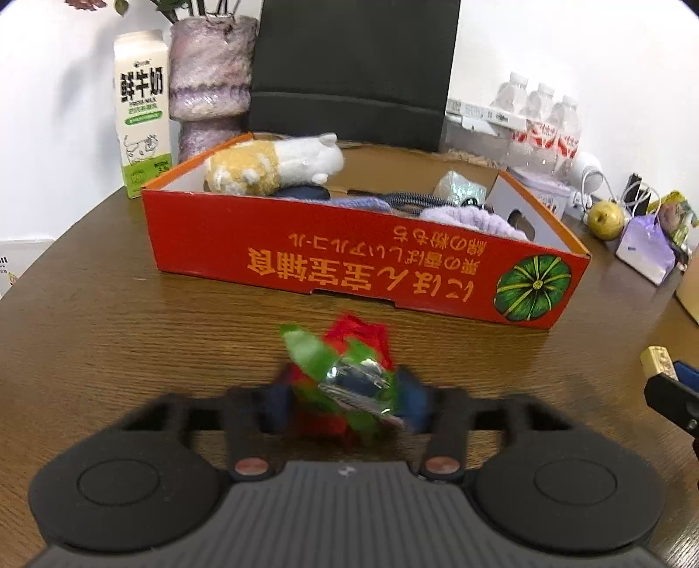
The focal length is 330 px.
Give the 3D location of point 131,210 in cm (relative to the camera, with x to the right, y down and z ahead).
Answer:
(-27.0, -10.1, 33.2)

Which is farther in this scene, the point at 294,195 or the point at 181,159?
the point at 181,159

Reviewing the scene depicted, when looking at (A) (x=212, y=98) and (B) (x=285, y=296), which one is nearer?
(B) (x=285, y=296)

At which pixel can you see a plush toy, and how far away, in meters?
(275, 164), 0.282 meters

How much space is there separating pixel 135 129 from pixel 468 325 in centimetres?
43.7

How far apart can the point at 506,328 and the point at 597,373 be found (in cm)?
8.9

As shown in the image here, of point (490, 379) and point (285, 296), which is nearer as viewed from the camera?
point (490, 379)

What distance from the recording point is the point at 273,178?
27.9 cm

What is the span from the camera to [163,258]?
0.226m

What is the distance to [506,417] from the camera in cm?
8.1

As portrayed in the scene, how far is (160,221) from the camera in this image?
0.204 meters

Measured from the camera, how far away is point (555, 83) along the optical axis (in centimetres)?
42.6

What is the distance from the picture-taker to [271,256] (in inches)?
8.38

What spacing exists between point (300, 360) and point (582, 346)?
233 mm

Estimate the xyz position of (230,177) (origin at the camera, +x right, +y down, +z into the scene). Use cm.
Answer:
(-9.3, -9.1, 23.8)

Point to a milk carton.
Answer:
(142,114)

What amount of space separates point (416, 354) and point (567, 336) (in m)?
0.144

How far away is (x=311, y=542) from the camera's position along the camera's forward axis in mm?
40

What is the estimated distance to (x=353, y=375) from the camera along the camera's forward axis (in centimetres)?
12.2

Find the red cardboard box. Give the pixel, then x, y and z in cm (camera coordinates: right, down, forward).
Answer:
(350,258), at (0.2, -2.1, 20.7)
